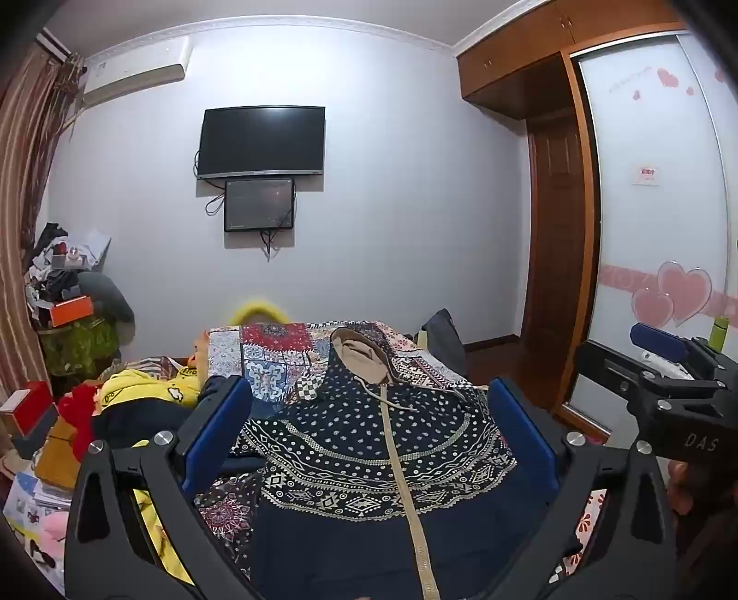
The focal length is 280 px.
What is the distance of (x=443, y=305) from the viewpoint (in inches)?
79.34

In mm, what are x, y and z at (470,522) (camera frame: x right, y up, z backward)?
(126, -281, -254)

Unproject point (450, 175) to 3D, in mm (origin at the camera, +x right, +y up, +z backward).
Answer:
(572, 867, -1809)

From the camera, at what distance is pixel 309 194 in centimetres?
153.3

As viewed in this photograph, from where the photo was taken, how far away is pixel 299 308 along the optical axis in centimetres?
166.1

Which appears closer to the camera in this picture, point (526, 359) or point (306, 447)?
point (306, 447)

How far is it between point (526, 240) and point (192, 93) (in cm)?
274.3

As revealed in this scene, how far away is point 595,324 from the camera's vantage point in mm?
1043

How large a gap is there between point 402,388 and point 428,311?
137.2 cm

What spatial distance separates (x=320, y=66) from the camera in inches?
52.70

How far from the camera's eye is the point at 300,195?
1.517m

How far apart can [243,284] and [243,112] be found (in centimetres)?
100.7

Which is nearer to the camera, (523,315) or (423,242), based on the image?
(423,242)

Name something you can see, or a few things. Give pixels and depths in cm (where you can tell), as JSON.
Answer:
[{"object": "navy hooded jacket", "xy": [369, 442], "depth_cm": 47.9}, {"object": "patchwork bed cover", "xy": [276, 355], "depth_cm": 81.7}, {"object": "cluttered stand", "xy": [79, 323]}]

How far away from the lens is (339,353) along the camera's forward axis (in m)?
0.791

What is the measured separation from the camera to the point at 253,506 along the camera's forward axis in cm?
31.8

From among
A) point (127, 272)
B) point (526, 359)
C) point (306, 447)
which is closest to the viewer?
point (306, 447)

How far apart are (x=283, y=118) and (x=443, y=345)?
5.575ft
